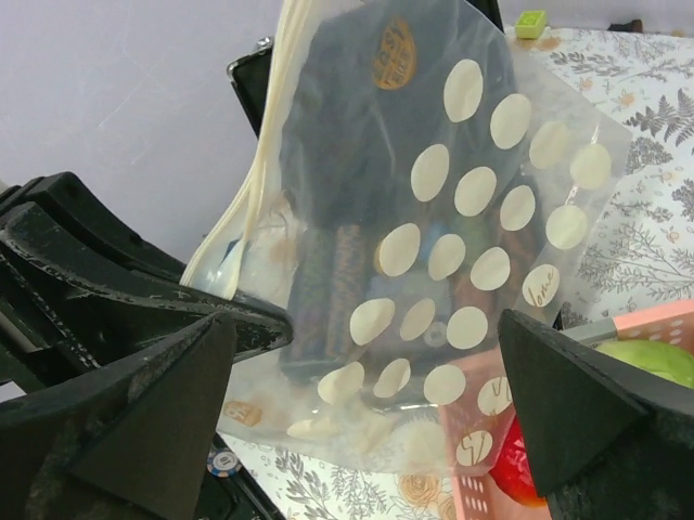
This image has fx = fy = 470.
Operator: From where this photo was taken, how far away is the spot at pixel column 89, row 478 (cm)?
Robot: 7.5 cm.
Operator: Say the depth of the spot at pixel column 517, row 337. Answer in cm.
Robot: 13.0 cm.
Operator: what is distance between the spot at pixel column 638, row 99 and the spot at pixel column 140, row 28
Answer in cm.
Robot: 63.2 cm.
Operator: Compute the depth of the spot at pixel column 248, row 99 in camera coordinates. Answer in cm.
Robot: 55.7 cm.
